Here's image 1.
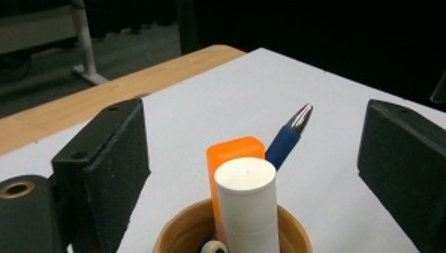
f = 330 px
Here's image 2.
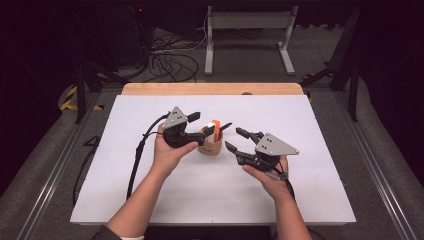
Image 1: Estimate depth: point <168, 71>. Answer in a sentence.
In camera coordinates, point <168, 71> has a depth of 526 mm.
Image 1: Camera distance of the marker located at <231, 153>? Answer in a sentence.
Looking through the camera, the marker located at <231, 153> is about 145 mm away.
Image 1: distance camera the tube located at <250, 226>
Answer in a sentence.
The image puts the tube located at <250, 226> at a depth of 125 mm.
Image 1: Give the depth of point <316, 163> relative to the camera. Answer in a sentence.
The camera depth at point <316, 163> is 330 mm.
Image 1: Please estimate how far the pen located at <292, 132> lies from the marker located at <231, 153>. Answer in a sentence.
A string stretched from the pen located at <292, 132> to the marker located at <231, 153> would measure 41 mm.
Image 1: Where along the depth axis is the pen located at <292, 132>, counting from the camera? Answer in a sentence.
From the look of it, the pen located at <292, 132> is 168 mm from the camera.
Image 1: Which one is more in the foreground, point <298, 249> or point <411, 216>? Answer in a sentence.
Depth-wise, of point <298, 249> and point <411, 216>, the nearer is point <411, 216>.
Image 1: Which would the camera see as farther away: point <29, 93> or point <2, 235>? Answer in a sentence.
Comparing point <2, 235> and point <29, 93>, the more distant object is point <29, 93>.
